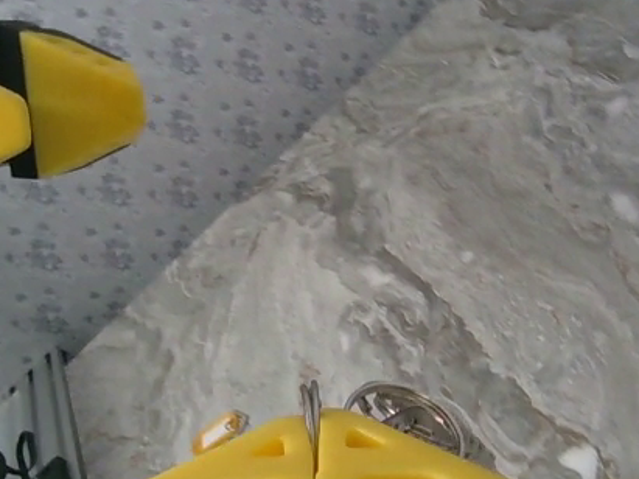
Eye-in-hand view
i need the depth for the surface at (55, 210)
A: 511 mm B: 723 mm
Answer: B
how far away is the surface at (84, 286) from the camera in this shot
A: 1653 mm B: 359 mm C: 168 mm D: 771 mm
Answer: D
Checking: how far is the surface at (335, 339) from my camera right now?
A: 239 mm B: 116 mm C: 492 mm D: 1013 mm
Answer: C
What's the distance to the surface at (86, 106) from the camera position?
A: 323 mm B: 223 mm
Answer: B
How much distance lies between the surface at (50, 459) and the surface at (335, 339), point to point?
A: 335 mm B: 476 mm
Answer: A
